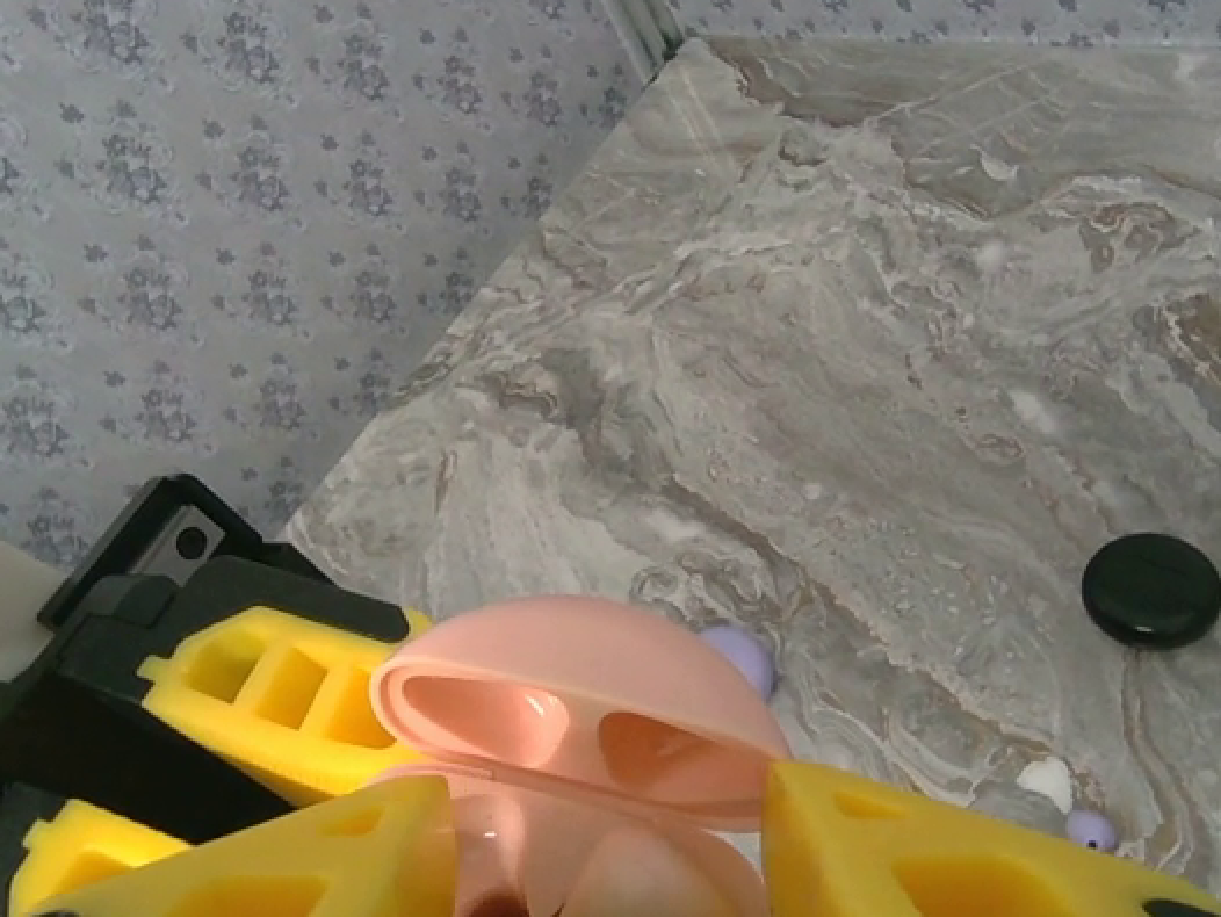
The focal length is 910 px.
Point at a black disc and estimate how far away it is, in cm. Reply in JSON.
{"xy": [1154, 593], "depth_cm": 35.6}
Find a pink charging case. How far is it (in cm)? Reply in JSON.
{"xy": [590, 734], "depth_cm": 9.7}
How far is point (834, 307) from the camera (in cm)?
54.3
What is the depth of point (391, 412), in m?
0.701
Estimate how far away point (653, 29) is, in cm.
82.0
